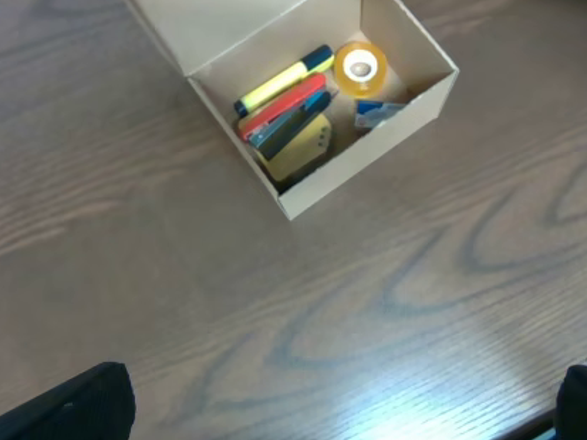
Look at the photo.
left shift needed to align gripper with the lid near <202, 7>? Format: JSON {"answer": true}
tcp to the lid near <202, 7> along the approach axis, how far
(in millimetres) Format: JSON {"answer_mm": 387}
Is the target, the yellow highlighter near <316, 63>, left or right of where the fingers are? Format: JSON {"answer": "left"}
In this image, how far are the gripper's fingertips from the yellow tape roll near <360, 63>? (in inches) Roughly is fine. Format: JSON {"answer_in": 17}
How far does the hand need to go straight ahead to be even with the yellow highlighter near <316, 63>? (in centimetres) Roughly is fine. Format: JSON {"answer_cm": 43}
